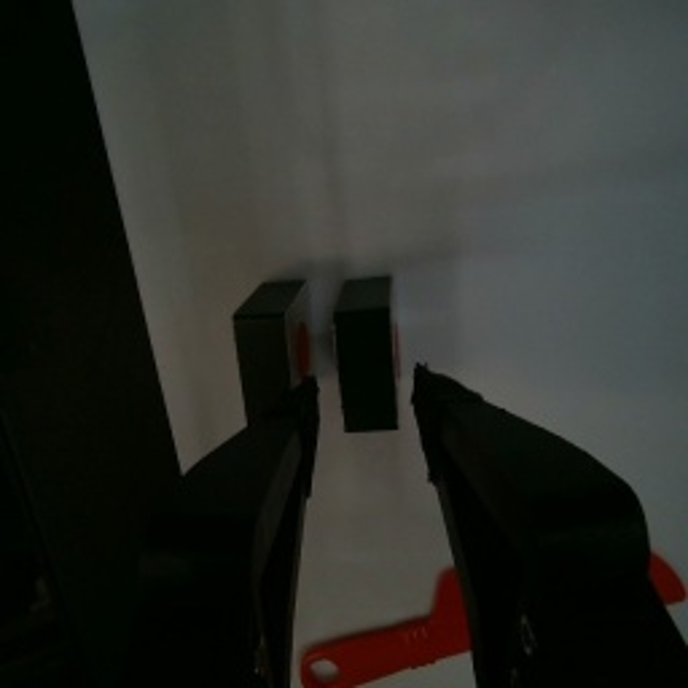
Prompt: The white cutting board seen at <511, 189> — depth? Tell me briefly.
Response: Looks like 17.0 cm.

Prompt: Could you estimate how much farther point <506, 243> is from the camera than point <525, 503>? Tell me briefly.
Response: I'd say 10.1 cm.

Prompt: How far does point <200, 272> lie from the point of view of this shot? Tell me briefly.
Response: About 19.3 cm from the camera.

